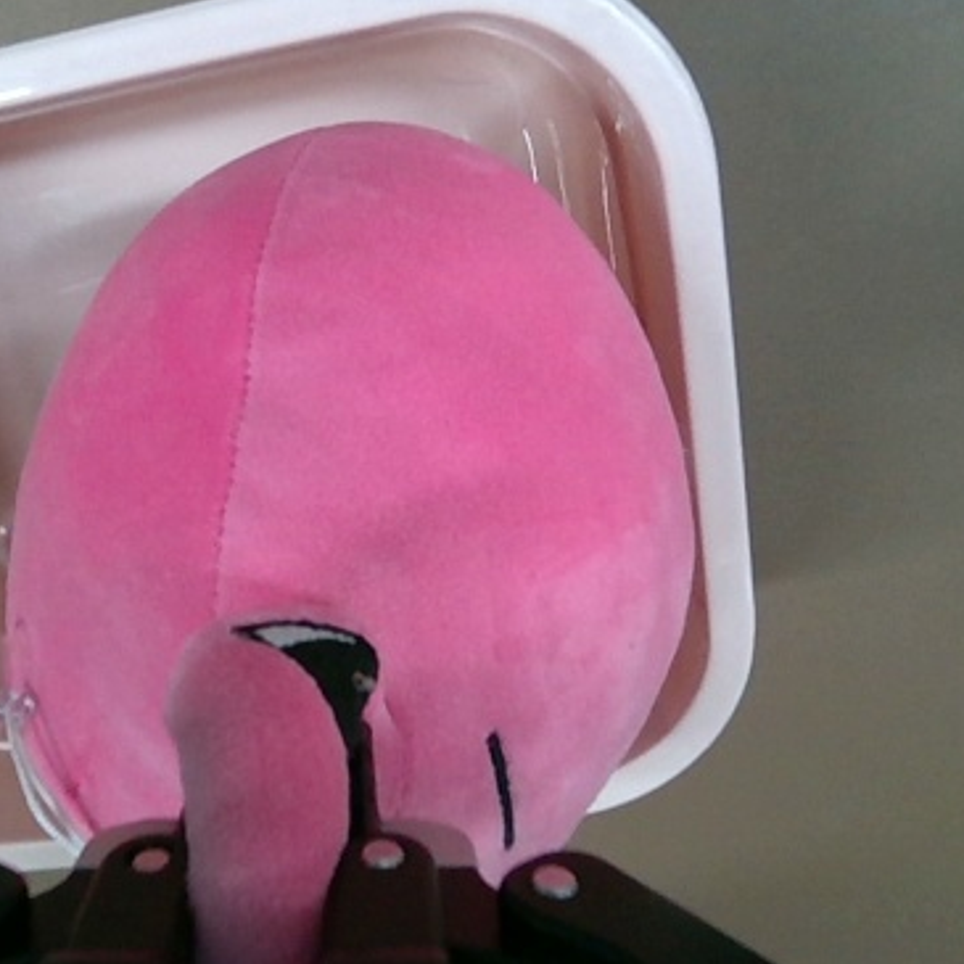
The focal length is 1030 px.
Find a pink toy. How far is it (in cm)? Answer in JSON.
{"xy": [357, 410], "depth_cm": 17.9}
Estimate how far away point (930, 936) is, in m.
0.486
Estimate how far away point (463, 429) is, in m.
0.181
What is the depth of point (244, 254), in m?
0.202
